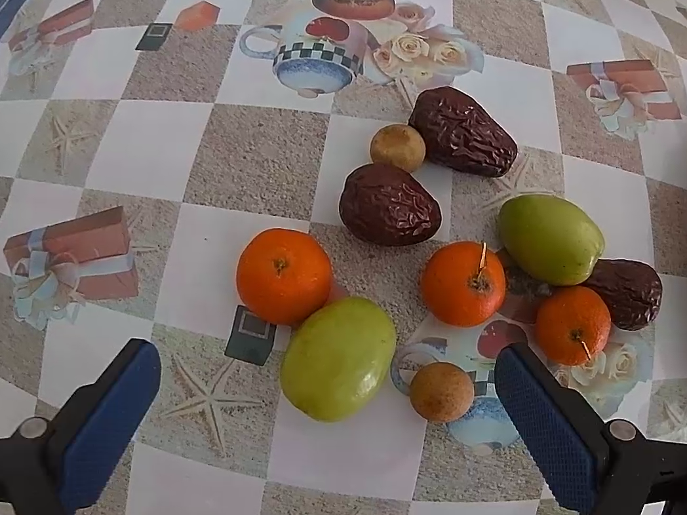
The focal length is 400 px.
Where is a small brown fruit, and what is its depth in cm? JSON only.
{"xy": [399, 145], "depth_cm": 17.6}
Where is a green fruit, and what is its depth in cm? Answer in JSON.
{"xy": [337, 358], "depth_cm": 13.9}
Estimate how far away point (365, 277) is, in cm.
18.2
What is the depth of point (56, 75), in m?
0.231
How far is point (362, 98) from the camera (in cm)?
21.3
